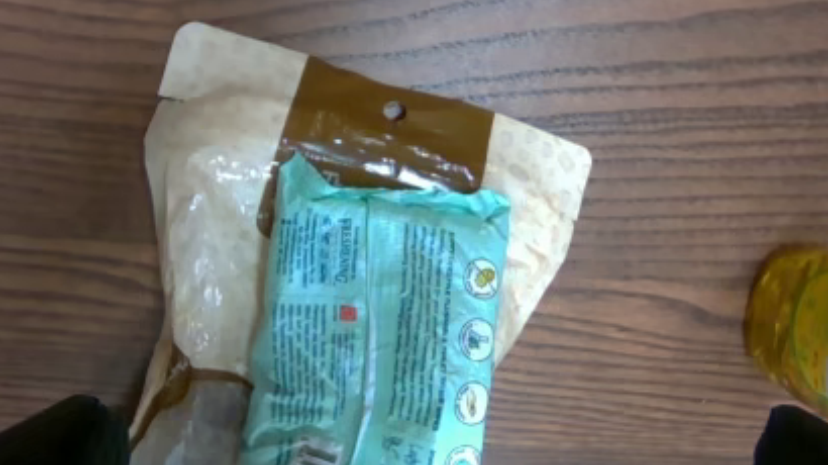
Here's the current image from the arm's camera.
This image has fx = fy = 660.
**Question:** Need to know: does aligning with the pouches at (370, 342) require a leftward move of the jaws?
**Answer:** Yes

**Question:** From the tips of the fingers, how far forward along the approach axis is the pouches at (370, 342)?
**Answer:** ~0.091m

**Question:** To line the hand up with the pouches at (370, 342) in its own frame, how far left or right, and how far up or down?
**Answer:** 0.018m left / 0.054m down

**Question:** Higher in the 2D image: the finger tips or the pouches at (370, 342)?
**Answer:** The pouches at (370, 342)

